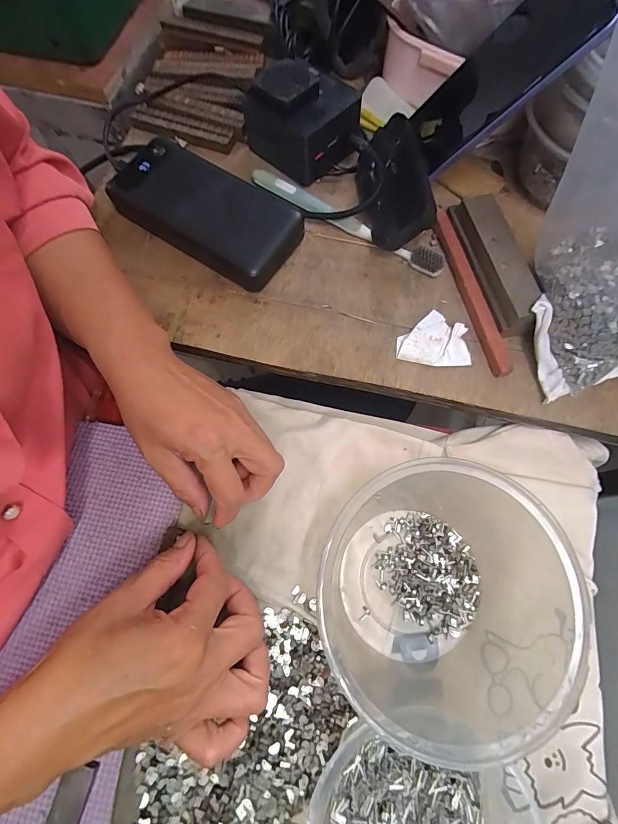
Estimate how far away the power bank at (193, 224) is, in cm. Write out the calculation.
Edge pixels: (126, 163), (287, 260)
True size across the line of sight ≈ 15.2 cm
Size in the image = √((287 − 126)² + (260 − 163)²) = 188 px
Focal length ≈ 390 px
Depth = focal length × true size ÷ size in the image = 390 × 15.2 ÷ 188 = 31.5 cm
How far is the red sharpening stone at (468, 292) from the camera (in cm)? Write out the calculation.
Edge pixels: (437, 210), (505, 375)
True size across the line of sight ≈ 13.9 cm
Size in the image = √((505 − 437)² + (375 − 210)²) = 178 px
Depth = focal length × true size ÷ size in the image = 390 × 13.9 ÷ 178 = 30.5 cm
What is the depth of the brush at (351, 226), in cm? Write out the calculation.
Edge pixels: (252, 174), (443, 269)
True size across the line of sight ≈ 17.8 cm
Size in the image = √((443 − 252)² + (269 − 174)²) = 213 px
Depth = focal length × true size ÷ size in the image = 390 × 17.8 ÷ 213 = 32.6 cm
